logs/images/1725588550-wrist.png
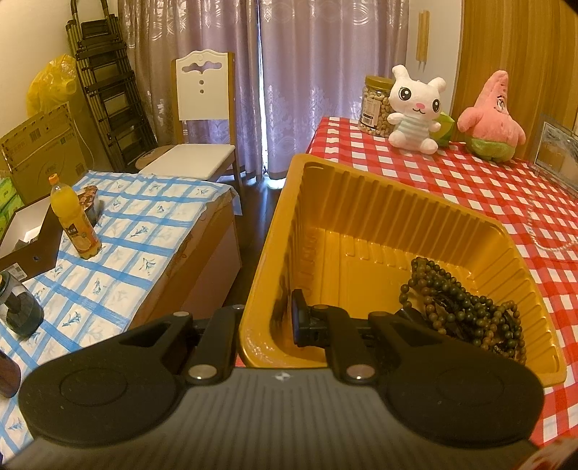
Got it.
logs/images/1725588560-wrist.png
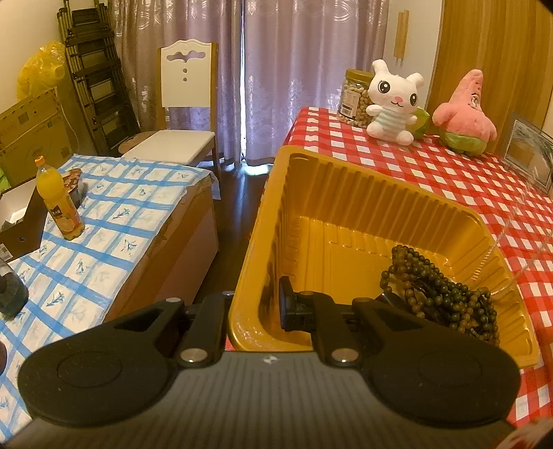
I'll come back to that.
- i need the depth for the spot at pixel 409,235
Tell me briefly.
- That's 0.26m.
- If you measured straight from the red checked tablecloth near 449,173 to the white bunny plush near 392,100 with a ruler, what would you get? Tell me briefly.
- Just about 0.20m.
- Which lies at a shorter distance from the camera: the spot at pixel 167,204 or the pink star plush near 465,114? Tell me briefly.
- The pink star plush near 465,114.
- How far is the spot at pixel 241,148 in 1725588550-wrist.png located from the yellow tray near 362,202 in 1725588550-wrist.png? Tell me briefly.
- Looks like 1.53m.
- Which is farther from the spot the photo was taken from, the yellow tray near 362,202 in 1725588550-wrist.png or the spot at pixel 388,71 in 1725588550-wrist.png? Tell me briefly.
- The spot at pixel 388,71 in 1725588550-wrist.png is more distant.
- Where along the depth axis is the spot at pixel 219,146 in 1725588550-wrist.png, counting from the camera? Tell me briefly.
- Approximately 1.39m.
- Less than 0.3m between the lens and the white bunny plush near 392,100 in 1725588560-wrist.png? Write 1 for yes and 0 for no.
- 0
